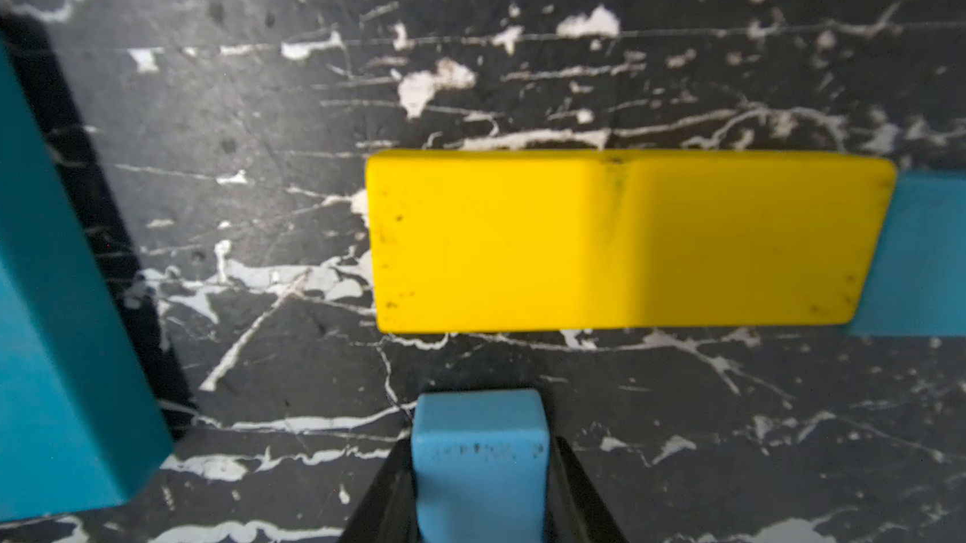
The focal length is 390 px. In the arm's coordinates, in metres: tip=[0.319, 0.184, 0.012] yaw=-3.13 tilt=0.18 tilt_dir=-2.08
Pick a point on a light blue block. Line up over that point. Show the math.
Light blue block: pixel (480, 438)
Spot straight below the gripper: (486, 455)
Error right in the image ≈ -0.003 m
Error up in the image ≈ 0.019 m
Image right, in the arm's axes = (cos(yaw), sin(yaw)) = (cos(-3.13), sin(-3.13)) = (-1.000, -0.012)
Image up, in the arm's axes = (-sin(yaw), cos(yaw)) = (0.012, -1.000)
Move = error right × image right + error up × image up = -0.003 × (-1.000, -0.012) + 0.019 × (0.012, -1.000) = (0.003, -0.019) m
Target = tip + move = (0.319, 0.184) + (0.003, -0.019) = (0.322, 0.165) m
Distance to move = √(0.003² + (-0.019)²) = 0.019 m
Lined up before moving (within 0.02 m)? 0.019 < 0.02, so yes
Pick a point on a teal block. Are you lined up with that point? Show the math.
Teal block: pixel (60, 440)
Spot straight below the gripper: (486, 455)
Error right in the image ≈ -0.084 m
Error up in the image ≈ 0.019 m
Image right, in the arm's axes = (cos(yaw), sin(yaw)) = (cos(-3.13), sin(-3.13)) = (-1.000, -0.012)
Image up, in the arm's axes = (-sin(yaw), cos(yaw)) = (0.012, -1.000)
Move = error right × image right + error up × image up = -0.084 × (-1.000, -0.012) + 0.019 × (0.012, -1.000) = (0.084, -0.018) m
Target = tip + move = (0.319, 0.184) + (0.084, -0.018) = (0.403, 0.166) m
Distance to move = √(0.084² + (-0.018)²) = 0.086 m
Lined up (within 0.02 m)? 0.086 ≥ 0.02, so no
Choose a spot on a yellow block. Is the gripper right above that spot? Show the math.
Yellow block: pixel (526, 240)
Spot straight below the gripper: (486, 455)
Error right in the image ≈ 0.005 m
Error up in the image ≈ 0.056 m
Image right, in the arm's axes = (cos(yaw), sin(yaw)) = (cos(-3.13), sin(-3.13)) = (-1.000, -0.012)
Image up, in the arm's axes = (-sin(yaw), cos(yaw)) = (0.012, -1.000)
Move = error right × image right + error up × image up = 0.005 × (-1.000, -0.012) + 0.056 × (0.012, -1.000) = (-0.004, -0.056) m
Target = tip + move = (0.319, 0.184) + (-0.004, -0.056) = (0.315, 0.128) m
Distance to move = √((-0.004)² + (-0.056)²) = 0.056 m
Lined up (within 0.02 m)? 0.056 ≥ 0.02, so no
